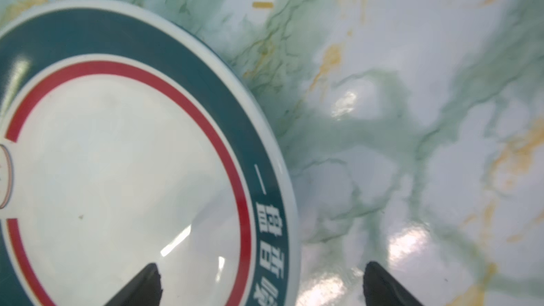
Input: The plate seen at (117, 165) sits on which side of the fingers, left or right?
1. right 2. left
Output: 2.
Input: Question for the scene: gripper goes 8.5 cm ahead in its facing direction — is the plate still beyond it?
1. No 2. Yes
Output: 1.
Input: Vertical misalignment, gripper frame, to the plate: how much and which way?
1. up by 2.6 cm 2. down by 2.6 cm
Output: 1.
